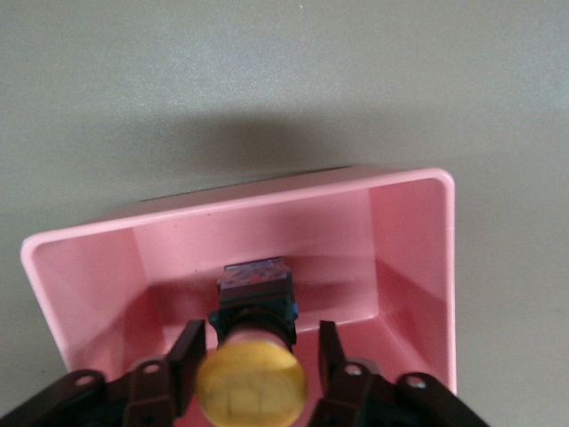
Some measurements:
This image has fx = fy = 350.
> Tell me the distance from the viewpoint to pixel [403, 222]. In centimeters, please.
16.1 centimeters
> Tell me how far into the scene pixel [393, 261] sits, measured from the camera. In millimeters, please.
179 millimeters
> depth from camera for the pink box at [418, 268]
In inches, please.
6.1 inches
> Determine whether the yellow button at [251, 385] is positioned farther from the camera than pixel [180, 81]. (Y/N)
N
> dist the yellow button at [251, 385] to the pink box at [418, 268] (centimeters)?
9.0 centimeters
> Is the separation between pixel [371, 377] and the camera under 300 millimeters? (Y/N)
Y
